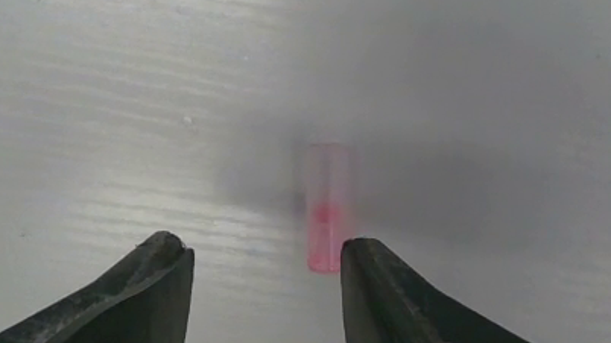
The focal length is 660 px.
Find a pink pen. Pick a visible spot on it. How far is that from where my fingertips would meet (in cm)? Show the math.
Where the fingertips would meet: pixel (263, 246), depth: about 14.9 cm
Pink pen: pixel (330, 161), depth: about 20.0 cm
Ahead = object depth - fingertip depth = 20.0 - 14.9 = 5.1 cm
Right of the fingertips: about 1.9 cm
Down from the fingertips: about -1.9 cm
Straight-line distance = sqrt(ahead^2 + right^2 + down^2) = sqrt(5.1^2 + 1.9^2 + (-1.9)^2) = 5.8 cm
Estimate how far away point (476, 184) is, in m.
0.199
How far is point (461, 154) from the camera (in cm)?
19.7
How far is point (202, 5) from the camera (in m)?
0.192
